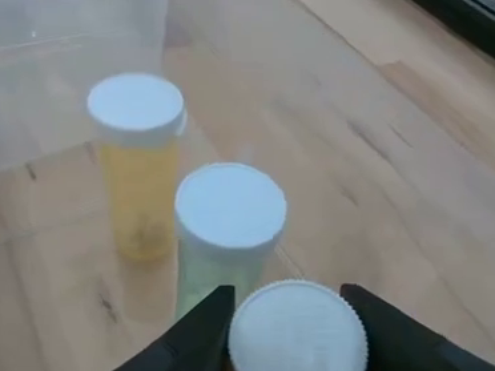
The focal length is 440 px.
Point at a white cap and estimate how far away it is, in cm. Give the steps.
Position in the image: (297, 343)
Opposite edges: (229, 351), (366, 351)
Span in the image = 366 − 229 = 137 px
Actual span ≈ 2.5 cm
Depth = focal length × actual span ÷ span in the image = 440 × 2.5 ÷ 137 = 8.0 cm
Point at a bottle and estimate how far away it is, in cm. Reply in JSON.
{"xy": [137, 109], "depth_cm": 12.4}
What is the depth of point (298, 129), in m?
0.24
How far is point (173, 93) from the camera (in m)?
0.13
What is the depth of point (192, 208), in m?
0.11
